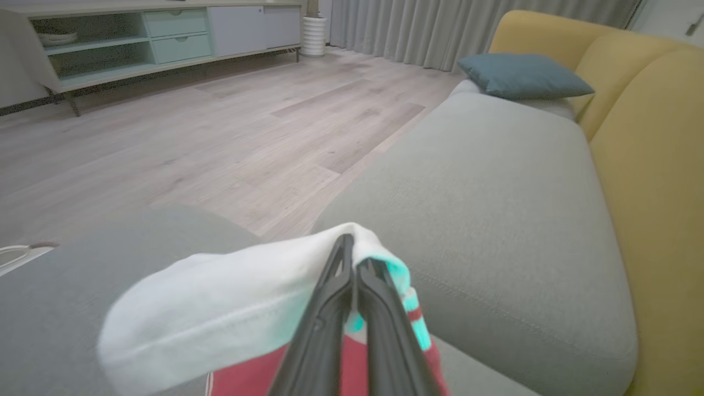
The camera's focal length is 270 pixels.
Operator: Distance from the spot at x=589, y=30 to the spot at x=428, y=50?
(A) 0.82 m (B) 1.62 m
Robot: (B)
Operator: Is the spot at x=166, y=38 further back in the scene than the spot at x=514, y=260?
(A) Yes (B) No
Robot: (A)
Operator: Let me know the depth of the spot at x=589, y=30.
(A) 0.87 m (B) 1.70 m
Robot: (B)
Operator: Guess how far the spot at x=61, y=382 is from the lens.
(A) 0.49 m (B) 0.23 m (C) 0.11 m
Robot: (B)
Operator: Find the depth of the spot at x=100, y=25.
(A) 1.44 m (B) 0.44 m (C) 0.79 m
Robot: (A)
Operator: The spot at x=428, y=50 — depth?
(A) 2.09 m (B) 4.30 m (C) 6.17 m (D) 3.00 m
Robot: (D)
